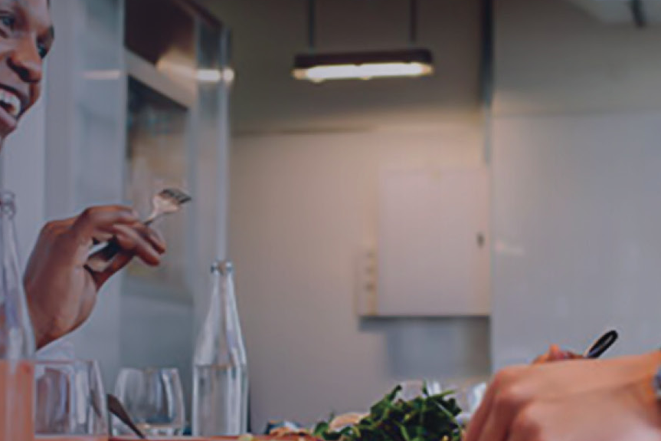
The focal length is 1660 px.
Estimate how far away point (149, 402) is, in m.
2.180
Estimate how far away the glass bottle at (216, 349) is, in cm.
225.8
